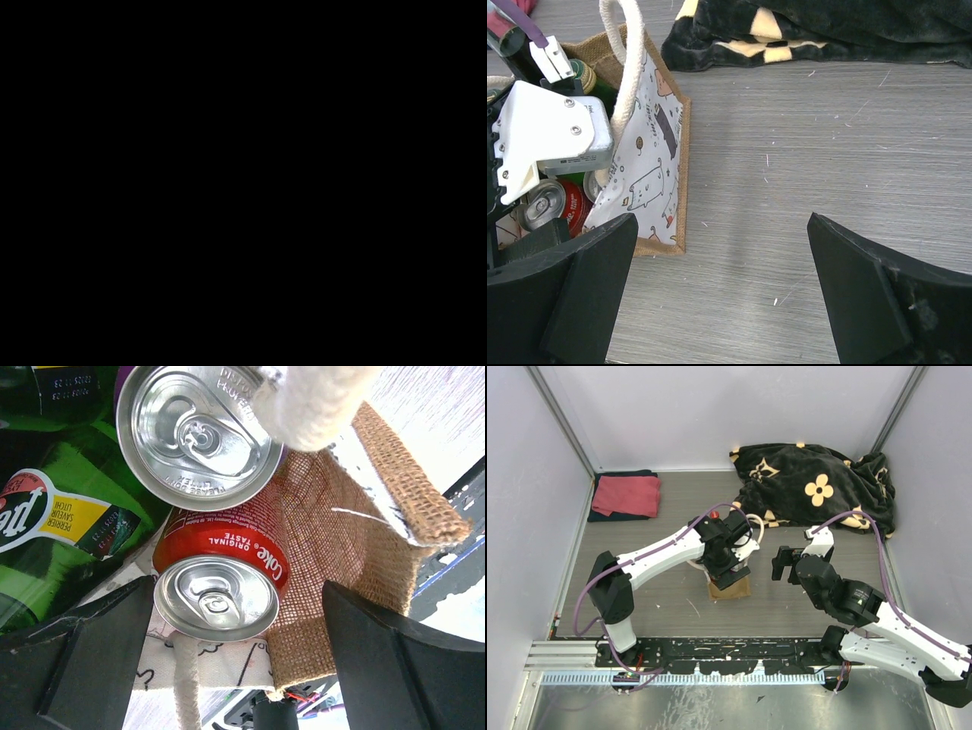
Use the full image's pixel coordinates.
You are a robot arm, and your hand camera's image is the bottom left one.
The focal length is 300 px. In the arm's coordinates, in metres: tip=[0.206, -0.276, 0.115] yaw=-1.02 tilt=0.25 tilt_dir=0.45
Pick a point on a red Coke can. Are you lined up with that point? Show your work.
Red Coke can: at (219, 574)
Where the gripper would land: (238, 582)
Gap right in the image ≈ -0.008 m
Gap up in the image ≈ 0.026 m
Image right, in the arm's axes = (cos(yaw), sin(yaw)) = (cos(-1.02), sin(-1.02)) = (0.523, -0.852)
Image up, in the arm's axes = (-sin(yaw), cos(yaw)) = (0.852, 0.523)
Move = gap right × image right + gap up × image up = -0.008 × (0.523, -0.852) + 0.026 × (0.852, 0.523) = (0.018, 0.020) m
Target = tip + move = (0.206, -0.276) + (0.018, 0.020) = (0.224, -0.256) m
Length of the move = √(0.018² + 0.020²) = 0.027 m
Lined up (within 0.02 m)? 0.027 ≥ 0.02, so no
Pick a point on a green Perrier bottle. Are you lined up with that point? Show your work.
Green Perrier bottle: at (68, 510)
Where the gripper would land: (238, 582)
Gap right in the image ≈ -0.058 m
Gap up in the image ≈ 0.054 m
Image right, in the arm's axes = (cos(yaw), sin(yaw)) = (cos(-1.02), sin(-1.02)) = (0.523, -0.852)
Image up, in the arm's axes = (-sin(yaw), cos(yaw)) = (0.852, 0.523)
Move = gap right × image right + gap up × image up = -0.058 × (0.523, -0.852) + 0.054 × (0.852, 0.523) = (0.016, 0.078) m
Target = tip + move = (0.206, -0.276) + (0.016, 0.078) = (0.222, -0.198) m
Length of the move = √(0.016² + 0.078²) = 0.080 m
Lined up (within 0.02 m)? 0.080 ≥ 0.02, so no
